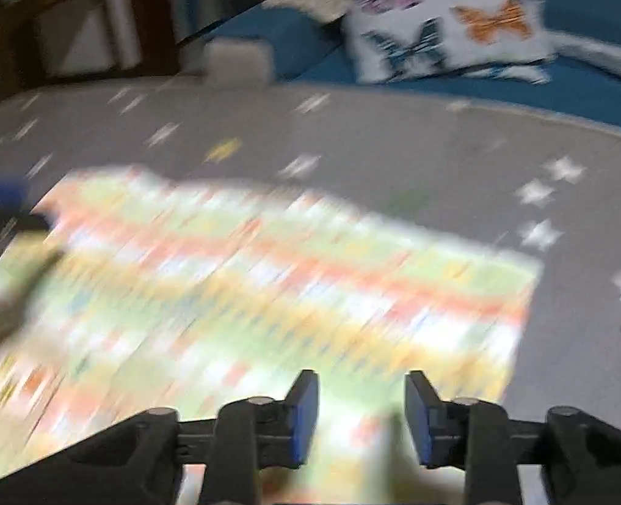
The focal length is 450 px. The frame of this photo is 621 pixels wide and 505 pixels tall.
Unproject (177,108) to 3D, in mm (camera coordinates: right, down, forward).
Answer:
(-141, -150, 449)

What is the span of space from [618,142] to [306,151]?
28.9 cm

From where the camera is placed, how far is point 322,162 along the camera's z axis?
342 mm

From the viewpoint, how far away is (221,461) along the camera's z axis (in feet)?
0.24

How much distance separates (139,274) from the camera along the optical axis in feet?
0.89

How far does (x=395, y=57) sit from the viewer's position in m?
1.21

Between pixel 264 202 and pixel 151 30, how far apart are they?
93.36 inches

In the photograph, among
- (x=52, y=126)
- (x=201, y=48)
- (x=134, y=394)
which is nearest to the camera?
(x=134, y=394)

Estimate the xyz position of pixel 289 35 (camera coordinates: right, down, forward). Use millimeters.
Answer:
(-69, -599, 1161)

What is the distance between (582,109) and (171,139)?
1.15 metres

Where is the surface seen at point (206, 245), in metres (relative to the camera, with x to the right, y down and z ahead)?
(-0.066, -0.005, 0.285)

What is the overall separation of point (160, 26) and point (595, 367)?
2640 mm

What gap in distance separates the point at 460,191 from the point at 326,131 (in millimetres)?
131

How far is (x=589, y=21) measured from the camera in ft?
4.05

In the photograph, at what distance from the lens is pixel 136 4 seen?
2.01 m

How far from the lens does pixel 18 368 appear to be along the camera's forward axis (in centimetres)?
22.4

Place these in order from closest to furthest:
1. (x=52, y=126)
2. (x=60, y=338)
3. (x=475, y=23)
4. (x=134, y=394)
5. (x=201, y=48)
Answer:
(x=134, y=394), (x=60, y=338), (x=52, y=126), (x=475, y=23), (x=201, y=48)

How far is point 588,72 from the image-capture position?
4.179 ft

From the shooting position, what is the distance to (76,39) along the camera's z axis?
2.22 m

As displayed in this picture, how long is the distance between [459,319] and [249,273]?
0.396 ft

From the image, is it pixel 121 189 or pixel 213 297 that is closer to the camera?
pixel 213 297

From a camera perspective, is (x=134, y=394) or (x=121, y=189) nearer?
(x=134, y=394)

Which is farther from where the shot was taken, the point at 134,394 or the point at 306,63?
the point at 306,63
